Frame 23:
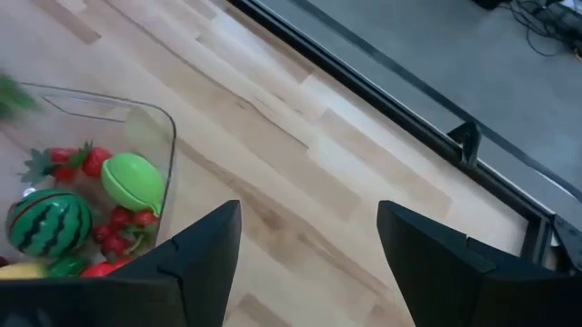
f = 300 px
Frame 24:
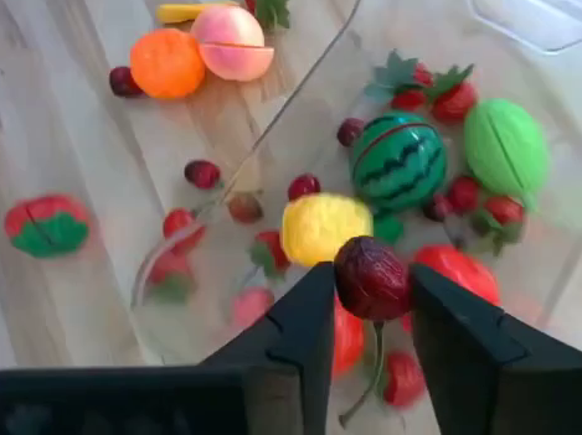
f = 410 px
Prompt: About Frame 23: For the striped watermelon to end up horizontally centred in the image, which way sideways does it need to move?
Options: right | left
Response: right

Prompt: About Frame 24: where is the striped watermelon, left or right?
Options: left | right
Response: right

